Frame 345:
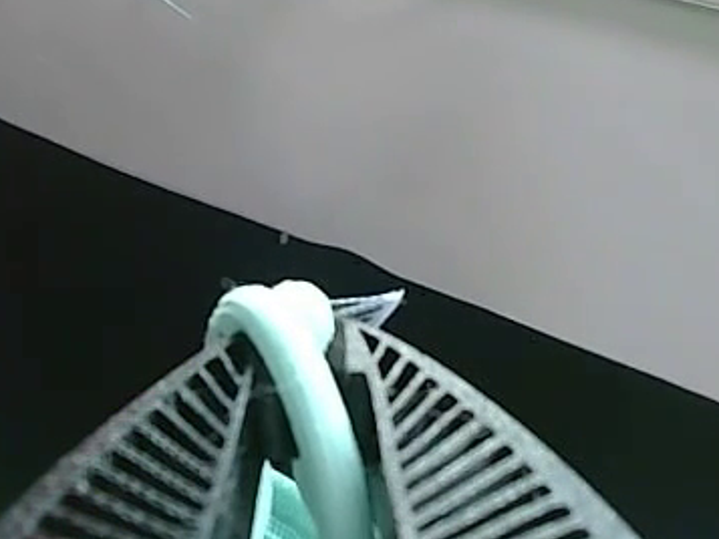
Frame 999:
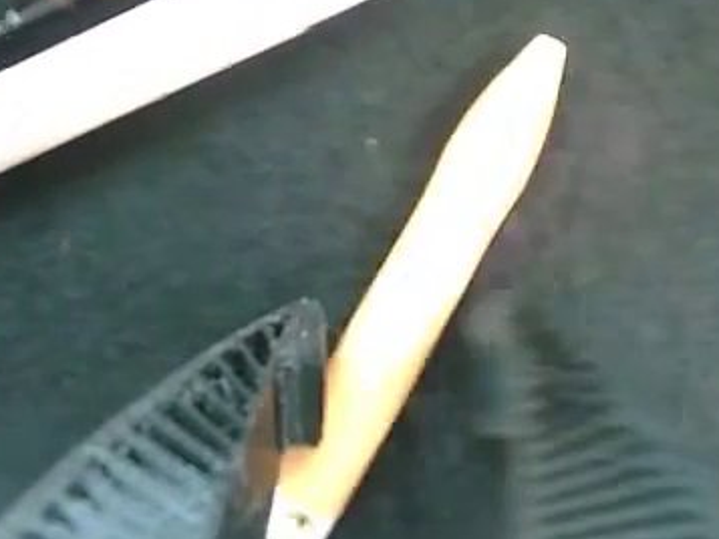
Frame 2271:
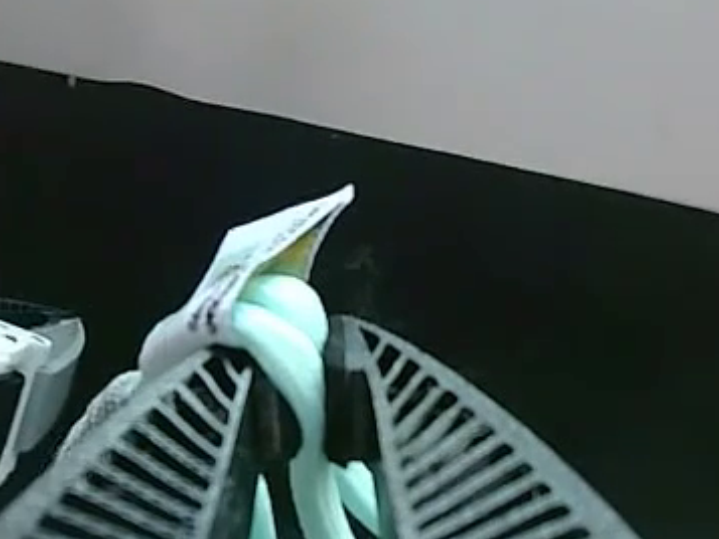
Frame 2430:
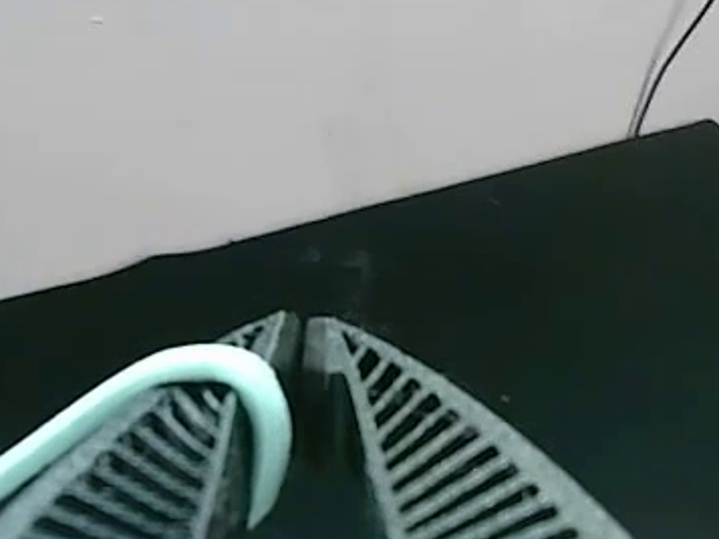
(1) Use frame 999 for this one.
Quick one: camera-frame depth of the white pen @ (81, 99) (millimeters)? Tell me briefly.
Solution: Close to 122 mm.
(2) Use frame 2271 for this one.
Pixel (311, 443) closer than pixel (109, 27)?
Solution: yes
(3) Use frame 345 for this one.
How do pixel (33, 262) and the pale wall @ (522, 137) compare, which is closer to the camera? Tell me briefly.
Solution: the pale wall @ (522, 137)
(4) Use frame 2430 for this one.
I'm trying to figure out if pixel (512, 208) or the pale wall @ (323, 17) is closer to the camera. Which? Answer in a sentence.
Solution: The pale wall @ (323, 17) sits closer.
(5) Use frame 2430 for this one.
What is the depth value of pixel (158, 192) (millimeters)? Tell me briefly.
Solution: 520 mm.
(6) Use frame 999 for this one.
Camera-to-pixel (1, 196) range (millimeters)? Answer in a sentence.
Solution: It's about 138 mm away.
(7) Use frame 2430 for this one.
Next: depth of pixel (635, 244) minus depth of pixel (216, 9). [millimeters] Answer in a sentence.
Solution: Pixel (635, 244) sits 91 mm further back.
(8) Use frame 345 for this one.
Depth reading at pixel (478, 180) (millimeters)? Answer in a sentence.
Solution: The camera is 522 mm from pixel (478, 180).
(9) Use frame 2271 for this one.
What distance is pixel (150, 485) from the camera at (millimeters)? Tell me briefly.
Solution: Estimated at 104 mm.
